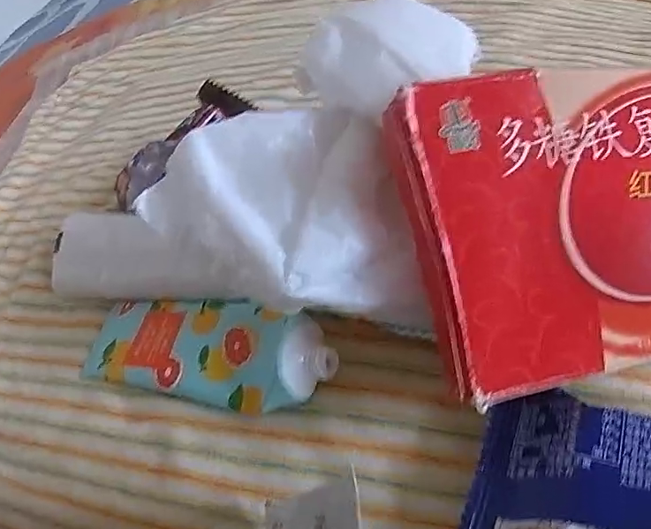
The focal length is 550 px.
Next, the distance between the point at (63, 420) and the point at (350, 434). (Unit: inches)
4.5
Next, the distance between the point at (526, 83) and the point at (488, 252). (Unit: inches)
1.8
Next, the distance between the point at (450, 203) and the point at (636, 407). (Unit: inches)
3.2
